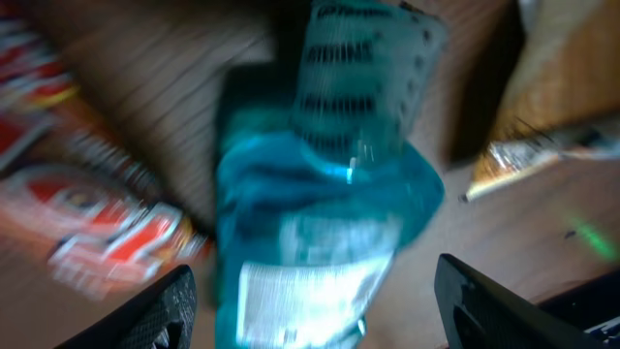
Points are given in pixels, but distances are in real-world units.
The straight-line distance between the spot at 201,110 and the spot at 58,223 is 2 inches.
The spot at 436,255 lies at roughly 7 inches from the camera.
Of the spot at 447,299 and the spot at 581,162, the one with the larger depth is the spot at 581,162.
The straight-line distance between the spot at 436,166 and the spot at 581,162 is 3 inches.
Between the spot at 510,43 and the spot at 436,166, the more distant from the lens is the spot at 436,166.
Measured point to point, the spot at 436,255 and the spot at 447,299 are 4 inches apart.
